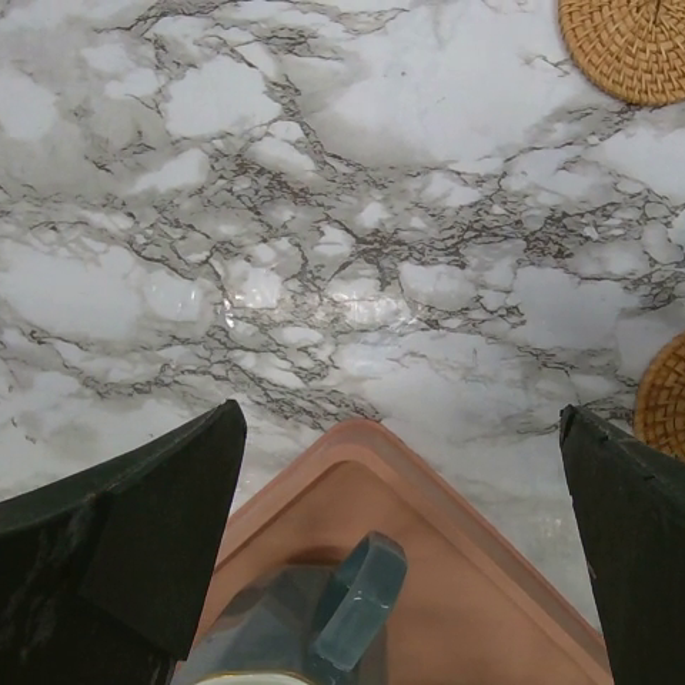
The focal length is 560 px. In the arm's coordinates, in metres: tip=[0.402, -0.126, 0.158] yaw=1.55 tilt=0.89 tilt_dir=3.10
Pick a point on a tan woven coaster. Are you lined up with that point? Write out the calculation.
Tan woven coaster: pixel (647, 50)
Spot straight below the gripper: (406, 388)
Offset right in the image ~ 0.121 m
Offset up in the image ~ 0.170 m
Image right, in the arm's axes = (cos(yaw), sin(yaw)) = (cos(1.55), sin(1.55)) = (0.021, 1.000)
Image up, in the arm's axes = (-sin(yaw), cos(yaw)) = (-1.000, 0.021)
Move = offset right * image right + offset up * image up = 0.121 * (0.021, 1.000) + 0.170 * (-1.000, 0.021) = (-0.167, 0.125) m
Target = tip + move = (0.402, -0.126) + (-0.167, 0.125) = (0.235, -0.001) m
Distance to move = sqrt((-0.167)**2 + 0.125**2) = 0.209 m
Lined up (within 0.02 m)? 0.209 >= 0.02, so no
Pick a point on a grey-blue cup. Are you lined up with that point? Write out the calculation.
Grey-blue cup: pixel (308, 624)
Spot straight below the gripper: (406, 388)
Offset right in the image ~ -0.033 m
Offset up in the image ~ -0.077 m
Image right, in the arm's axes = (cos(yaw), sin(yaw)) = (cos(1.55), sin(1.55)) = (0.021, 1.000)
Image up, in the arm's axes = (-sin(yaw), cos(yaw)) = (-1.000, 0.021)
Move = offset right * image right + offset up * image up = -0.033 * (0.021, 1.000) + (-0.077) * (-1.000, 0.021) = (0.076, -0.035) m
Target = tip + move = (0.402, -0.126) + (0.076, -0.035) = (0.478, -0.161) m
Distance to move = sqrt(0.076**2 + (-0.035)**2) = 0.084 m
Lined up (within 0.02 m)? 0.084 >= 0.02, so no
